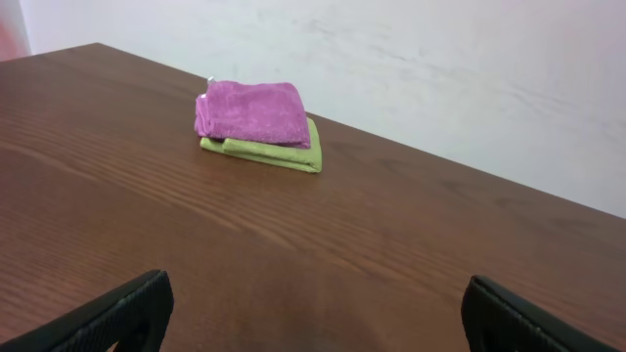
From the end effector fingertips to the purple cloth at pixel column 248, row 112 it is 386mm.
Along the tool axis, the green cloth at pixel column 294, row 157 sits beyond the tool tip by 333mm.
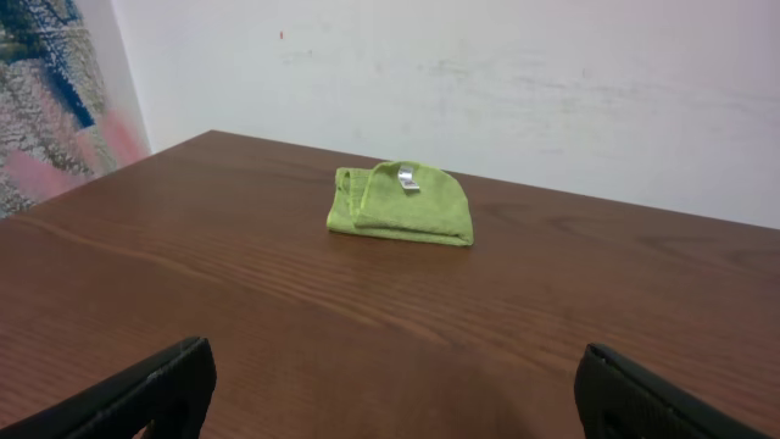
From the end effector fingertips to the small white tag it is 417mm.
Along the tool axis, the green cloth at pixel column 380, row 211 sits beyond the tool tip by 342mm.
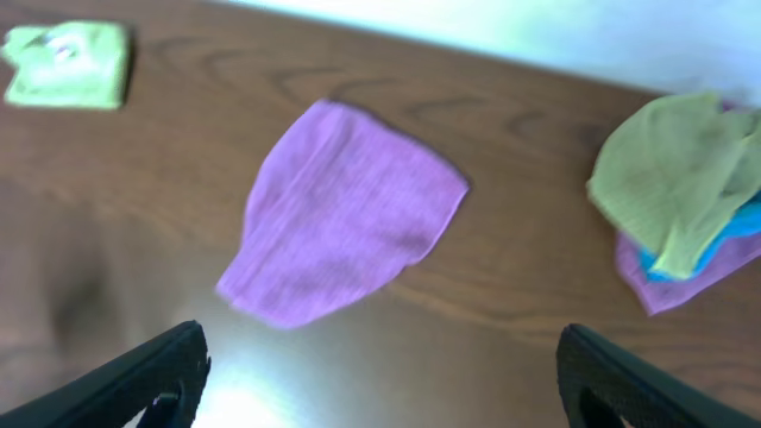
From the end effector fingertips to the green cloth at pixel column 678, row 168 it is 435mm.
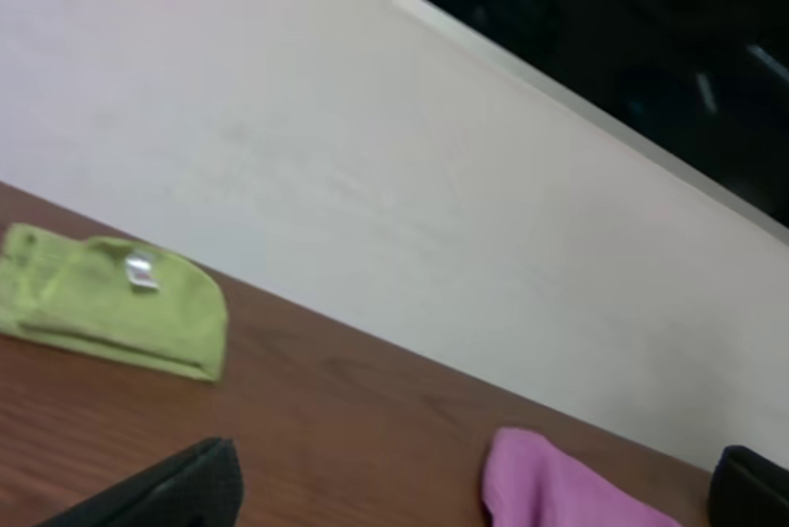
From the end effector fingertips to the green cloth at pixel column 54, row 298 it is 407mm.
